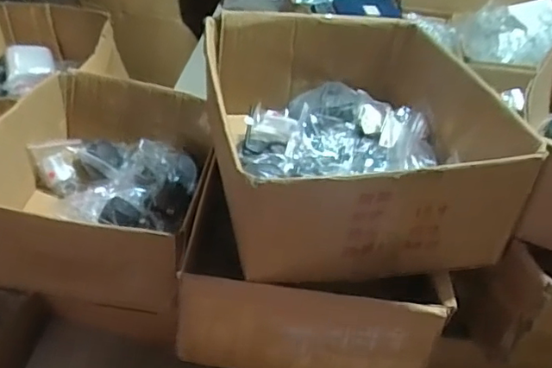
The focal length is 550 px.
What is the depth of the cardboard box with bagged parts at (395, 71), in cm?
57.2
